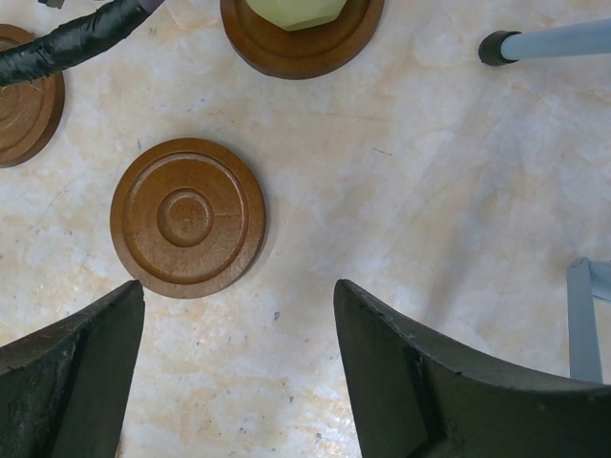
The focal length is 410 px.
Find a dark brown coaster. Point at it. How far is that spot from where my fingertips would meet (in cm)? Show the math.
Where the fingertips would meet: at (238, 288), depth ~ 14.9 cm
Dark brown coaster: at (188, 207), depth ~ 28.6 cm
Forward = object depth - fingertip depth = 28.6 - 14.9 = 13.7 cm
Right of the fingertips ~ -3.8 cm
Down from the fingertips ~ -3.7 cm
Distance = sqrt(forward**2 + right**2 + down**2) = sqrt(13.7**2 + (-3.8)**2 + (-3.7)**2) = 14.7 cm
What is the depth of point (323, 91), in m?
0.276
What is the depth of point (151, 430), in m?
0.294
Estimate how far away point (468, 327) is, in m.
0.256
